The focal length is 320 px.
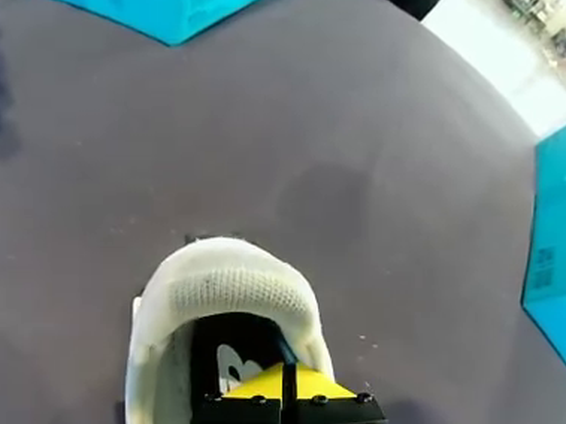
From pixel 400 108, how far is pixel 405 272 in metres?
0.162

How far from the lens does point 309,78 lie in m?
0.259

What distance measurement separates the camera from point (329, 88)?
26.1cm

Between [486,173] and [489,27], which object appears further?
[489,27]

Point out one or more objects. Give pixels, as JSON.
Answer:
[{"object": "black insole", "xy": [229, 363]}]

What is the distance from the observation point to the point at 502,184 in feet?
0.968

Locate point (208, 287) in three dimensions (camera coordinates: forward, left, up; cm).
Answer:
(8.6, 2.1, -2.1)

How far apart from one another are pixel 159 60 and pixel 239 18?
0.324 feet

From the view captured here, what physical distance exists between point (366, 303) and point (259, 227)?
8.7cm

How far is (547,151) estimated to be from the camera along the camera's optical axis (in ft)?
1.095

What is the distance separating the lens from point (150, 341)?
3.36 inches

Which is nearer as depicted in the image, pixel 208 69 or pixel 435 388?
pixel 435 388

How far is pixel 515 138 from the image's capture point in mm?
349

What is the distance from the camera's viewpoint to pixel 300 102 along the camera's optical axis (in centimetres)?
24.5

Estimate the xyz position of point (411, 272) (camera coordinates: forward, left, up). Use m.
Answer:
(0.216, -0.095, -0.043)

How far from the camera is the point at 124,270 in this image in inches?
6.46

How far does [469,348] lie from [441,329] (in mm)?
40

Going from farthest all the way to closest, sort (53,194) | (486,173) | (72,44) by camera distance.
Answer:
(486,173)
(72,44)
(53,194)
